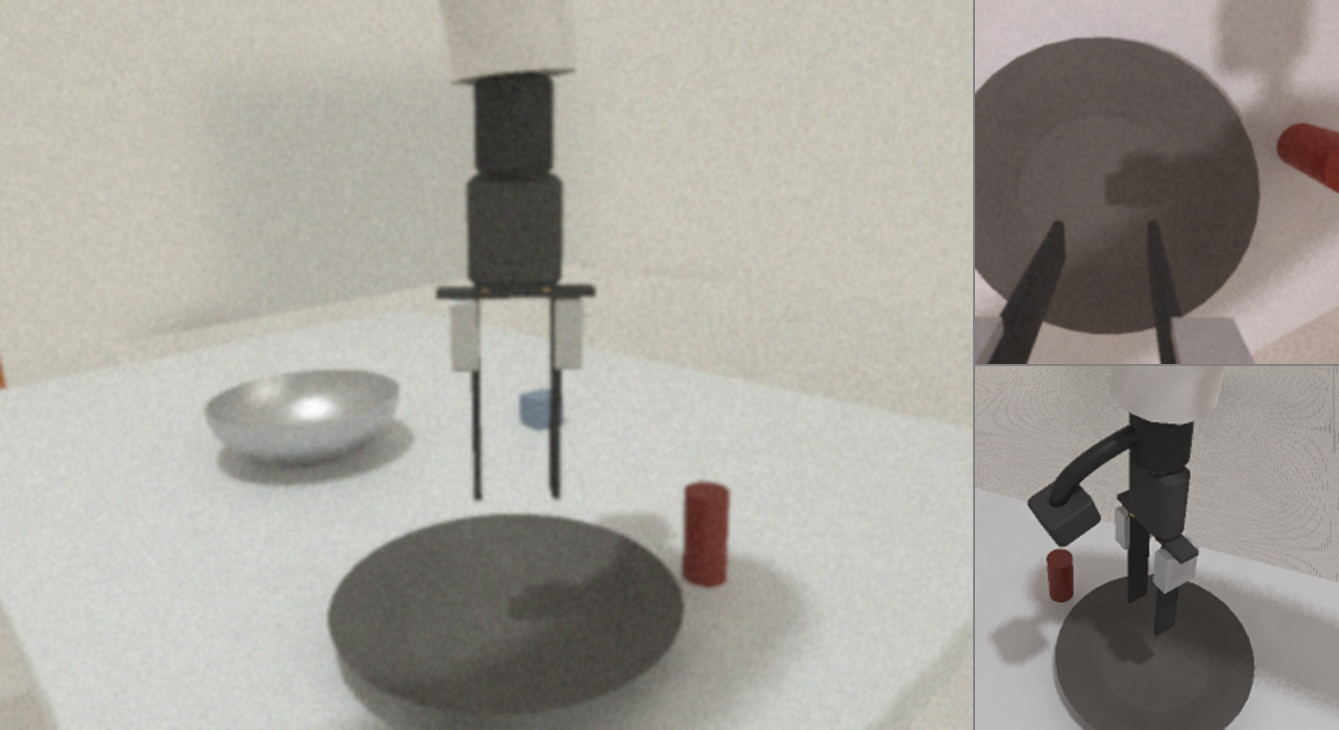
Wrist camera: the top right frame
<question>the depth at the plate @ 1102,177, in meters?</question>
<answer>Looks like 0.24 meters.</answer>
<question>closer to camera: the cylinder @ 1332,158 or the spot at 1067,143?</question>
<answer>Should be the cylinder @ 1332,158.</answer>
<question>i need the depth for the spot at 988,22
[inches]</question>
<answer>Roughly 8 inches.</answer>
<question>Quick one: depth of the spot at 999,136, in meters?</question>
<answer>I'd estimate 0.21 meters.</answer>
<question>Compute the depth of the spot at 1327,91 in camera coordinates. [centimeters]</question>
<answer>About 23 centimeters.</answer>
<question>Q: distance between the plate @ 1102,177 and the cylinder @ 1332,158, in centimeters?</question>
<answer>The distance is about 14 centimeters.</answer>
